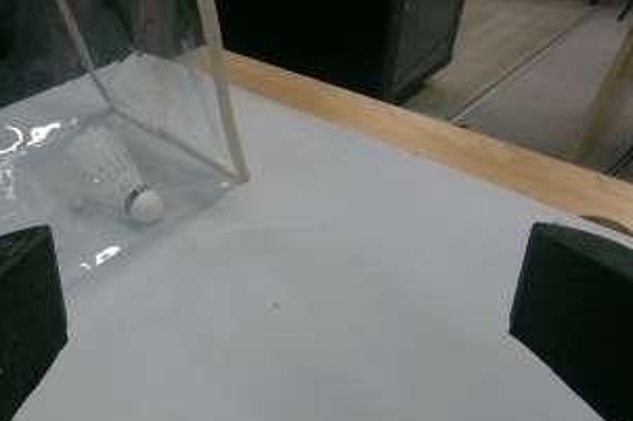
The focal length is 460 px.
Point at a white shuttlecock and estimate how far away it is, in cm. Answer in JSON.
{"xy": [112, 185], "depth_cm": 39.7}
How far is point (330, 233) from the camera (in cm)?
34.0
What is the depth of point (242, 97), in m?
0.502
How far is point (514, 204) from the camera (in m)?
0.352
